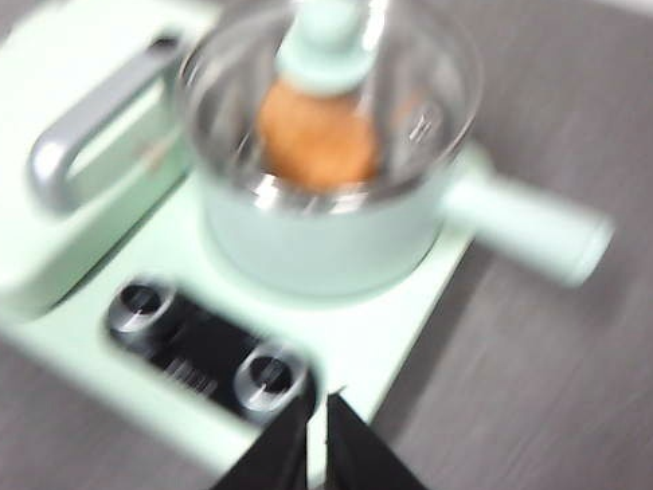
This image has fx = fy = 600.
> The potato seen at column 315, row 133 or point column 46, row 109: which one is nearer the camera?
The potato seen at column 315, row 133
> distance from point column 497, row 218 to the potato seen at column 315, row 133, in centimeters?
10.4 cm
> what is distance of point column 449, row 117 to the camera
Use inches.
12.3 in
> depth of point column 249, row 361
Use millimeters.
308 mm
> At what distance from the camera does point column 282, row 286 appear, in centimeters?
34.4 cm
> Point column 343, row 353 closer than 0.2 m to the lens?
No
